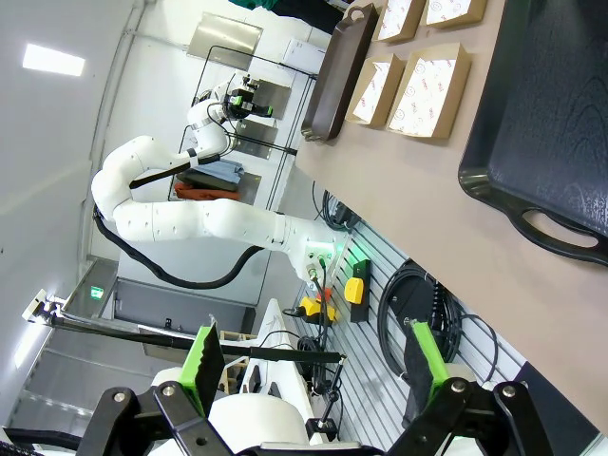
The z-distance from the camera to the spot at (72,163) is 305 cm.
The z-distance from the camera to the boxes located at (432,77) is 44 cm.
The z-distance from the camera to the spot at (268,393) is 108 cm.
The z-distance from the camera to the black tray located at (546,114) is 27 cm.
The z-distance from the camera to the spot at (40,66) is 179 cm.
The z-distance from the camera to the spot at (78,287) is 399 cm.
